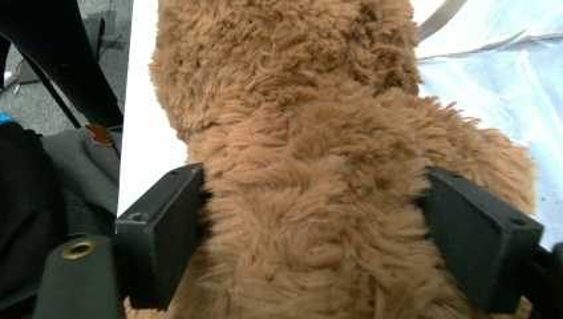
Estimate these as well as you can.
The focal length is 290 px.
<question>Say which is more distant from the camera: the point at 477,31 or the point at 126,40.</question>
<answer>point at 126,40</answer>
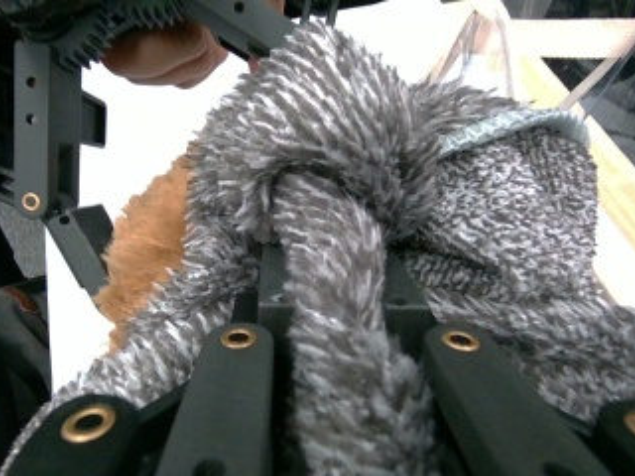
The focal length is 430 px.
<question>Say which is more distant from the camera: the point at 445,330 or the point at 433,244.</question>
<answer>point at 433,244</answer>
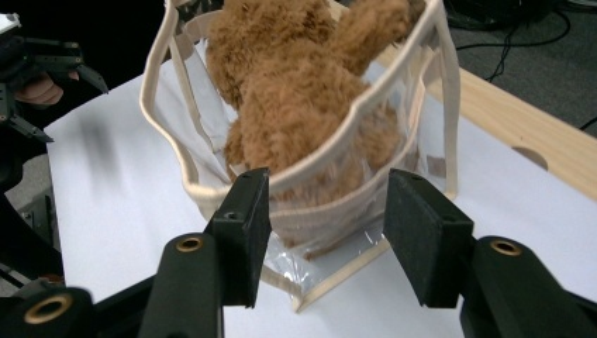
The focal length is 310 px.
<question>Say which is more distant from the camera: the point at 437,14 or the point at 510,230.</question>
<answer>point at 510,230</answer>
